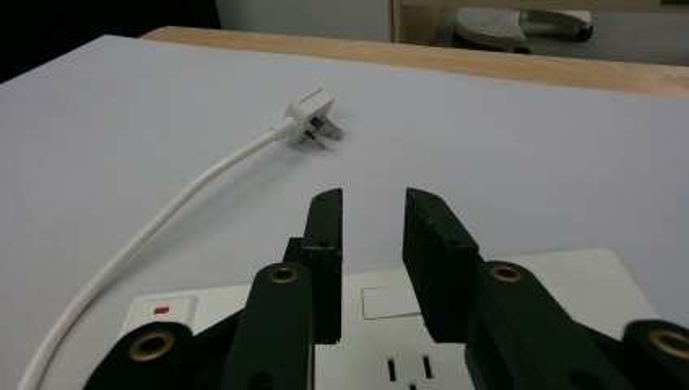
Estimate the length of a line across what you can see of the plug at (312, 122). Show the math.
Physical size ≈ 3.9 cm
Edge pixels: (304, 94), (320, 147)
Apparent size = √((320 - 304)² + (147 - 94)²) = 55 px
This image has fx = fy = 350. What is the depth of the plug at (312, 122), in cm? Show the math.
Distance = focal length × physical size / apparent size = 350 × 3.9 / 55 = 24.8 cm
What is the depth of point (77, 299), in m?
0.183
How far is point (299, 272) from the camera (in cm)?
7.1
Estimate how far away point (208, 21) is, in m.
1.349
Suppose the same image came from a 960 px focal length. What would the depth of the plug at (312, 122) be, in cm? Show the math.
Distance = focal length × physical size / apparent size = 960 × 3.9 / 55 = 68.1 cm
